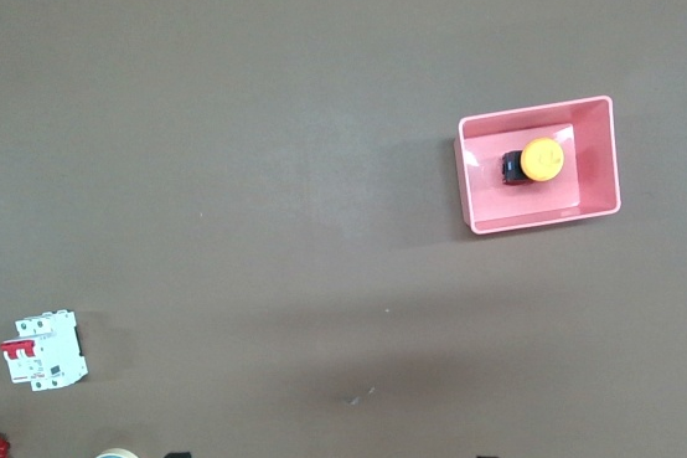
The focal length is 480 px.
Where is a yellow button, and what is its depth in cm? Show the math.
Pixel: (542, 155)
Edge pixels: (521, 159), (563, 159)
Apparent size = 563 - 521 = 42 px
Actual size ≈ 3.9 cm
Depth = focal length · actual size / apparent size = 480 · 3.9 / 42 = 44.6 cm
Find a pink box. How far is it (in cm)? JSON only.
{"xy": [585, 191], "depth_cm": 50.7}
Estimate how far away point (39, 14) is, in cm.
49.4
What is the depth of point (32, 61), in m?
0.501
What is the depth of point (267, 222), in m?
0.526
